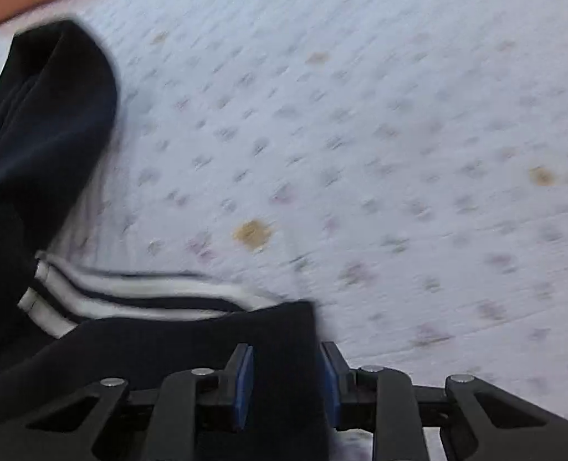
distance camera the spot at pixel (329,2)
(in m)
roughly 0.482m
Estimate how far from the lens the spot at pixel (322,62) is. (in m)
roughly 0.382m
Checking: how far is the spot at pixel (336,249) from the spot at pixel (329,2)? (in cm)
roughly 39.1cm
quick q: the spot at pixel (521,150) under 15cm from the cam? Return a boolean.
false
